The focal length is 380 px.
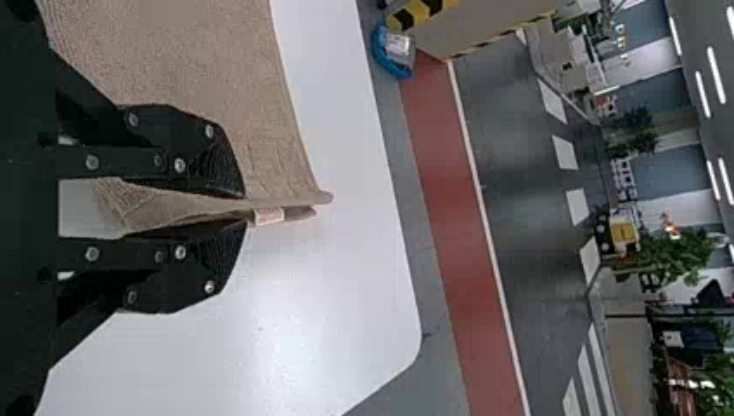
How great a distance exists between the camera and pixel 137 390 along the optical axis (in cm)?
21.5

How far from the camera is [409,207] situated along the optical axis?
2069mm

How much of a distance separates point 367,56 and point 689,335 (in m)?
12.57

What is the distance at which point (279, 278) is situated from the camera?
310 millimetres

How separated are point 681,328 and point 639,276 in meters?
4.03

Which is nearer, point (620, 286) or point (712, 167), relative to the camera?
point (620, 286)

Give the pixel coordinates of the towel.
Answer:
(199,85)

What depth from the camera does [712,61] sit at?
7.84 m

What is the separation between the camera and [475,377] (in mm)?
2290

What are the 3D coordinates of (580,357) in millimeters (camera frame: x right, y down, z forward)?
(2570, 1870, 4604)

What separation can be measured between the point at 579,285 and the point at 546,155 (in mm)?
1946

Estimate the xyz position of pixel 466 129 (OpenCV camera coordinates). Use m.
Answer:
(0.759, -0.625, 3.039)

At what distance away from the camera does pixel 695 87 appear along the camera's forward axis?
10483 mm

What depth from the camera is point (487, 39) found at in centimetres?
264.0

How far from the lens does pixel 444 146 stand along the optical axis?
2.61 metres

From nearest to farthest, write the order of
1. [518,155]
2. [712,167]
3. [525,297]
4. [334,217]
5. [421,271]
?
1. [334,217]
2. [421,271]
3. [525,297]
4. [518,155]
5. [712,167]

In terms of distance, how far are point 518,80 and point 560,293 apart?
2770mm

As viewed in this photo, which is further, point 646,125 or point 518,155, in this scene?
point 646,125
